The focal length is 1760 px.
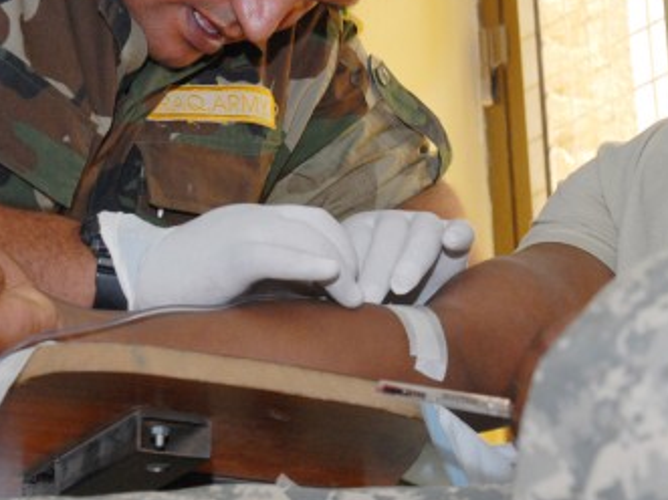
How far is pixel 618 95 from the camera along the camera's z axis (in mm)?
3126

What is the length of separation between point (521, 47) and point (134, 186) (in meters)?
1.56

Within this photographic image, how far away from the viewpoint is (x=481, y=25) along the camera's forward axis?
3.46 meters

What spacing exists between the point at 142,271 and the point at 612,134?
68.8 inches

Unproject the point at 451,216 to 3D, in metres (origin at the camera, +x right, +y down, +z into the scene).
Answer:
(0.14, -0.04, 2.06)

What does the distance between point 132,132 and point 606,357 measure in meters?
1.47

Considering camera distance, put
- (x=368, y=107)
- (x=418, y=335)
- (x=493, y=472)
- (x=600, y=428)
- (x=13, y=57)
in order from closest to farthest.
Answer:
(x=600, y=428) < (x=493, y=472) < (x=418, y=335) < (x=13, y=57) < (x=368, y=107)

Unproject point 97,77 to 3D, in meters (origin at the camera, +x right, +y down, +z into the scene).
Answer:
(-0.25, -0.19, 1.89)

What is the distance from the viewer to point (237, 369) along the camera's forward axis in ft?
3.53

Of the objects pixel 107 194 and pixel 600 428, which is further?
pixel 107 194

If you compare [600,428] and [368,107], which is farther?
[368,107]

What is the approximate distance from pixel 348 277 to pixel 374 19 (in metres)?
1.98

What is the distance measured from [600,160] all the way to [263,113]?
465 mm

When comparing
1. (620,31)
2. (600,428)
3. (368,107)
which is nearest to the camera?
(600,428)

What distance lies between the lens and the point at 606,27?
3.17 metres

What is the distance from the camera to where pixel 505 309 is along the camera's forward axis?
1.55 meters

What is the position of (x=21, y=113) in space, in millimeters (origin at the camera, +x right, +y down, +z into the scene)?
(-322, -141, 1828)

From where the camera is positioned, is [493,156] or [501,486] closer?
[501,486]

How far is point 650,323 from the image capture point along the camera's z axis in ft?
1.82

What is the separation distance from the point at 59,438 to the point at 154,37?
33.8 inches

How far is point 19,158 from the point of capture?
183cm

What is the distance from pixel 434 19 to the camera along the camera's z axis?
3.42 metres

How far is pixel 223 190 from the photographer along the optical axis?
197cm
